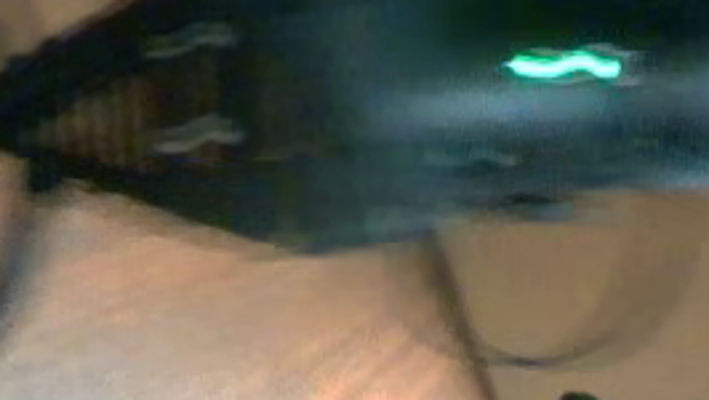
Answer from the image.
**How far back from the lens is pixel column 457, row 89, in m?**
0.186 m

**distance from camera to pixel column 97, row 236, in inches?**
20.9 in

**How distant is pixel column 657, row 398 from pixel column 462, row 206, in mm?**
867 mm

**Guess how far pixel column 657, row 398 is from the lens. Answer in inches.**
39.0 in

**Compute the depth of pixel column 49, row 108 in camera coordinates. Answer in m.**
0.199 m

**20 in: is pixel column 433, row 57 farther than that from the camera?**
no

